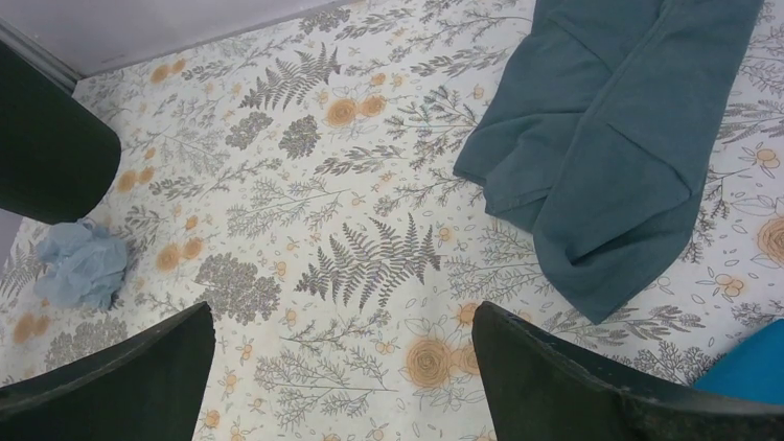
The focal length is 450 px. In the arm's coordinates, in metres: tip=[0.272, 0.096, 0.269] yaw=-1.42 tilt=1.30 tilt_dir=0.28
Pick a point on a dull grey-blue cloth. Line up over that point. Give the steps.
Dull grey-blue cloth: pixel (585, 154)
Going straight down, the gripper lands at: (483, 390)
Error right in the image ≈ 0.106 m
Error up in the image ≈ 0.167 m
Image right, in the arm's axes = (cos(yaw), sin(yaw)) = (cos(-1.42), sin(-1.42)) = (0.150, -0.989)
Image up, in the arm's axes = (-sin(yaw), cos(yaw)) = (0.989, 0.150)
Move = error right × image right + error up × image up = 0.106 × (0.150, -0.989) + 0.167 × (0.989, 0.150) = (0.181, -0.080) m
New position = tip + move = (0.272, 0.096) + (0.181, -0.080) = (0.453, 0.016) m
Length of the move = √(0.181² + (-0.080)²) = 0.198 m
Lined up before moving (within 0.02 m)? 0.198 ≥ 0.02, so no
